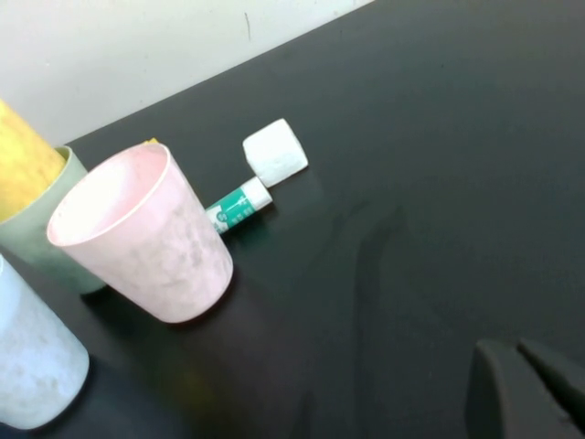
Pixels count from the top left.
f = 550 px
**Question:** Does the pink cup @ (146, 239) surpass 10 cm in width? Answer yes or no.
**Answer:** No

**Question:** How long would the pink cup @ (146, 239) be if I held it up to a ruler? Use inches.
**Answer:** ~3.8 in

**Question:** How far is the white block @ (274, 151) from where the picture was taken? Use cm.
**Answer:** ~33.8 cm

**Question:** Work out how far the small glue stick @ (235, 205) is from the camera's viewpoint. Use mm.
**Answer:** ~325 mm

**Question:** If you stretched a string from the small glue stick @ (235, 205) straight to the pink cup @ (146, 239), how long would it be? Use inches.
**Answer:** ~3.4 in

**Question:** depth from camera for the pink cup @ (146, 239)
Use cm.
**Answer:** ~24.7 cm

